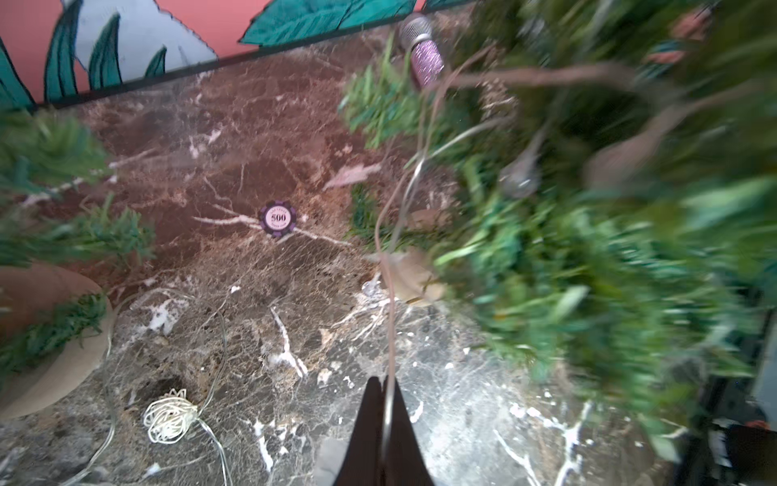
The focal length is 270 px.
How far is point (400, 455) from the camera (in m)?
0.062
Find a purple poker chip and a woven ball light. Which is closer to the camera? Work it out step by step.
Purple poker chip: at (277, 218), depth ≈ 30.8 cm
Woven ball light: at (168, 417), depth ≈ 21.1 cm
Comparison: 21.1 < 30.8
Closer to the camera: woven ball light
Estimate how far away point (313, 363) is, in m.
0.272
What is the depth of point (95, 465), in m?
0.211
